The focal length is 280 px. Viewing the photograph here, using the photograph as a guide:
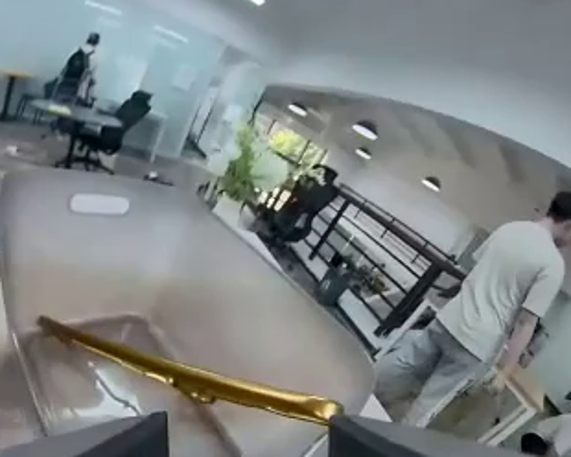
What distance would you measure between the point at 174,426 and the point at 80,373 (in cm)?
14.4

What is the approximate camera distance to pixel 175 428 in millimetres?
275

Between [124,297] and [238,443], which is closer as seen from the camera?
[238,443]

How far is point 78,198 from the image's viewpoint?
0.915ft

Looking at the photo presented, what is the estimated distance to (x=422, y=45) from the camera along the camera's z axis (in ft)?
8.869

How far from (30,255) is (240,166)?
38.5 centimetres

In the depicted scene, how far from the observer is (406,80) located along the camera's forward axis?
2.827 m

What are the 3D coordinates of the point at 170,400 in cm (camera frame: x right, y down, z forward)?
(-15.1, 22.8, 30.5)

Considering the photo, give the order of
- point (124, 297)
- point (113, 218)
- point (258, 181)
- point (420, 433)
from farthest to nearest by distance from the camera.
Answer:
point (258, 181) > point (124, 297) > point (113, 218) > point (420, 433)

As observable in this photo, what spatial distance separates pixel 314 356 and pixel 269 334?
59mm

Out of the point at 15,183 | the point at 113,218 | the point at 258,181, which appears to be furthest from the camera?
the point at 258,181

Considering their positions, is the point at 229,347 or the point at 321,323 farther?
the point at 229,347

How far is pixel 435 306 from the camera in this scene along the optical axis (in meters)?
2.194

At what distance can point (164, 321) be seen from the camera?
0.408 m

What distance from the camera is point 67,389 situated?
240 mm

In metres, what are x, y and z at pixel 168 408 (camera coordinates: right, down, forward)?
(-0.150, 0.233, 0.295)

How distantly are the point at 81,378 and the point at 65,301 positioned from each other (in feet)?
0.379

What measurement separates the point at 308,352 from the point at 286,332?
33 millimetres

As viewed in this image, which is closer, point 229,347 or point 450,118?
point 229,347

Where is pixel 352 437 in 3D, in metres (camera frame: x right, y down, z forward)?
(0.021, 0.059, 0.066)

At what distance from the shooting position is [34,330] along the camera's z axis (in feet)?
0.895

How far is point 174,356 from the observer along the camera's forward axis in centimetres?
37.6

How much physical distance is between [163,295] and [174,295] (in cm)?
3.1
